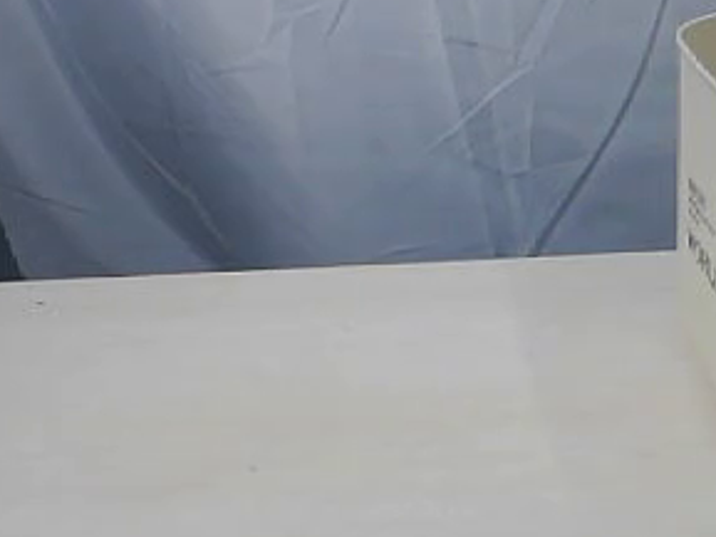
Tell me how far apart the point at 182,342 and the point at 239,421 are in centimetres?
8.9

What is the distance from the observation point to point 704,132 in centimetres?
50.5

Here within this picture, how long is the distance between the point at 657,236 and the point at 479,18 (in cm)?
19.2

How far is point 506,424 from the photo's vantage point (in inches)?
20.95

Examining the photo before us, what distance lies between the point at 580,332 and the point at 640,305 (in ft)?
0.144

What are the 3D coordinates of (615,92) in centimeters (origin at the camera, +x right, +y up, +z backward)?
(16.1, 11.0, -80.1)

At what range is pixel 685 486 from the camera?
1.591 feet

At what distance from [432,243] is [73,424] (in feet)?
1.259

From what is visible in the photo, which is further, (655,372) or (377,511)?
(655,372)

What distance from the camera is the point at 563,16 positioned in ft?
2.564

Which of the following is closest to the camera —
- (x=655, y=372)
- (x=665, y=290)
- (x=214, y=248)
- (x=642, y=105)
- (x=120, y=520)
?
(x=120, y=520)

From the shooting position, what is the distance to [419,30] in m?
0.797

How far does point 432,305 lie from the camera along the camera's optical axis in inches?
25.36

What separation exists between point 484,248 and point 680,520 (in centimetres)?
41.8

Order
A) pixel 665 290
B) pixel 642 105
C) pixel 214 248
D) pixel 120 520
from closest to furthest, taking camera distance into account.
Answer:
1. pixel 120 520
2. pixel 665 290
3. pixel 642 105
4. pixel 214 248

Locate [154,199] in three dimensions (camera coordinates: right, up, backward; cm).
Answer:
(-15.2, 5.2, -90.5)

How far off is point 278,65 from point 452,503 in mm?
424

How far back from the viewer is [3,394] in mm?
573

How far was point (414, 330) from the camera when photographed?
0.618 meters

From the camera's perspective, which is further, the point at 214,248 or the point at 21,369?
the point at 214,248

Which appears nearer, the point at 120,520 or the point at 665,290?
the point at 120,520

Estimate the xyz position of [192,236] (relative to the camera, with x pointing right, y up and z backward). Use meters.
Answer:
(-0.125, 0.025, -0.912)

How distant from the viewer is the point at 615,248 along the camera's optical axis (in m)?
0.853
